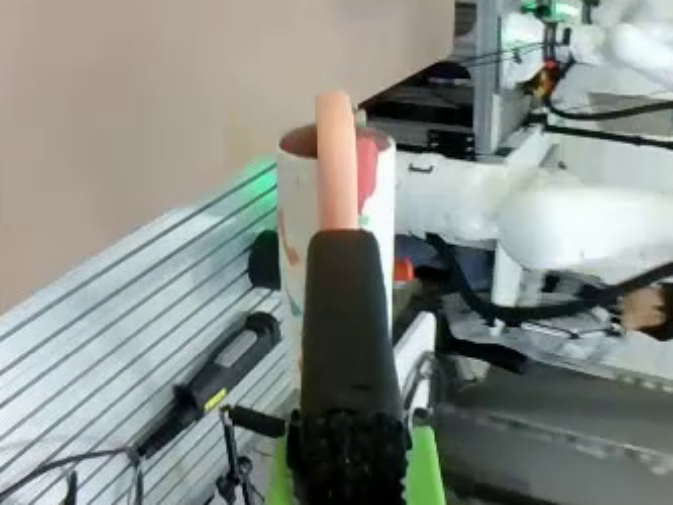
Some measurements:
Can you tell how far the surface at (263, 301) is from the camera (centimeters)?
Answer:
100.8 centimeters
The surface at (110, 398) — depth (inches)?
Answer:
28.9 inches
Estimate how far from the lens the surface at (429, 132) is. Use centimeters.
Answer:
231.7 centimeters
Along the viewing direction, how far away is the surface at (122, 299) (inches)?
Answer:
28.8 inches
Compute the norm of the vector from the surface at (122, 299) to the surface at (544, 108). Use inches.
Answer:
82.8 inches
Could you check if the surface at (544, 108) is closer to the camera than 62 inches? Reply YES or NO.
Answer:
NO
